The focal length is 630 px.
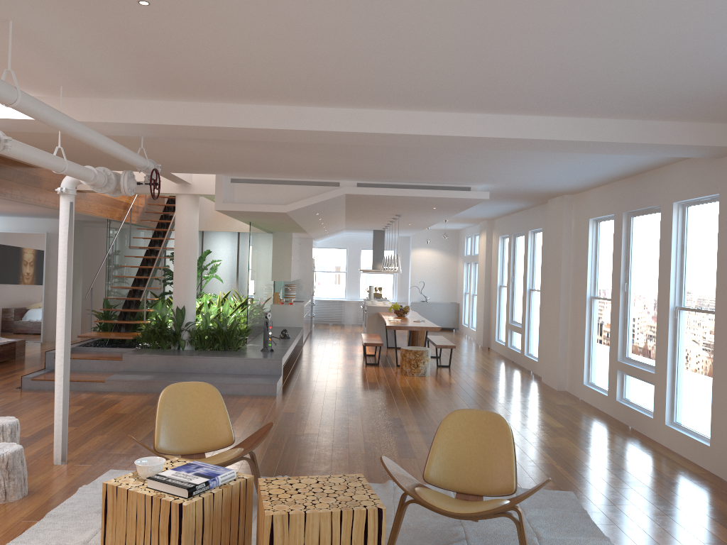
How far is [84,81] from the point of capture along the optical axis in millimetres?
4197

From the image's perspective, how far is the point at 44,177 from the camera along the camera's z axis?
7.89 m

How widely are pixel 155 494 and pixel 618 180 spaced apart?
6.14 metres

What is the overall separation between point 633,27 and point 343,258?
15057 millimetres

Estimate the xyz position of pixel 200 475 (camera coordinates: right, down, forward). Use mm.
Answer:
(-804, 1000, 3106)

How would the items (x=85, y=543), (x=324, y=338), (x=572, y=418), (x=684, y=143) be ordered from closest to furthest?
(x=85, y=543) < (x=684, y=143) < (x=572, y=418) < (x=324, y=338)

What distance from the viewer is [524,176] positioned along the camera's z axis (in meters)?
7.13

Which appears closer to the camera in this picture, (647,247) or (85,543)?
(85,543)

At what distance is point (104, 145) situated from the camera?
14.2ft

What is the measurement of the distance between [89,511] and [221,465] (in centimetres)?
91

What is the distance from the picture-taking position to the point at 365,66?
370cm

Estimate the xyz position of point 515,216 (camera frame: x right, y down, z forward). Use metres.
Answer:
(2.80, -1.03, 11.58)

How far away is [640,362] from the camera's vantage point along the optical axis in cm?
670

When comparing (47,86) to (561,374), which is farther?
(561,374)

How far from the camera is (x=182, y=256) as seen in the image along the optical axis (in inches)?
351

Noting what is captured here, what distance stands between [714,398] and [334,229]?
9.71 meters

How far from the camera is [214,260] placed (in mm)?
12277

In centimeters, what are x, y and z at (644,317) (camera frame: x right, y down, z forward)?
(298, 48, 666)

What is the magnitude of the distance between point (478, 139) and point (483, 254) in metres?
9.02

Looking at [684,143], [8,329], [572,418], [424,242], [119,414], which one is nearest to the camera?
[684,143]

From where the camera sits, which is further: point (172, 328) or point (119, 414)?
point (172, 328)

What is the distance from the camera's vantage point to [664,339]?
6.08m

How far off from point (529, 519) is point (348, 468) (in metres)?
1.54
